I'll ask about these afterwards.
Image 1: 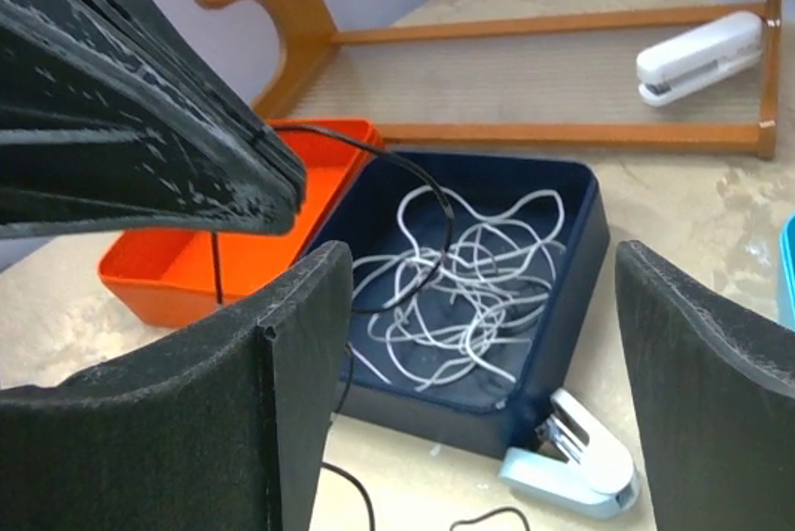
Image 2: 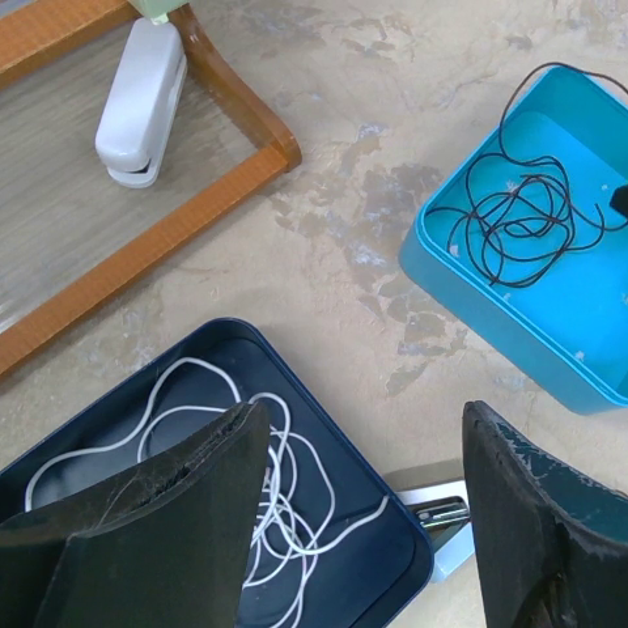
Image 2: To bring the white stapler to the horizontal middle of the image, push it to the right.
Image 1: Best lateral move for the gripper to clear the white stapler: left.
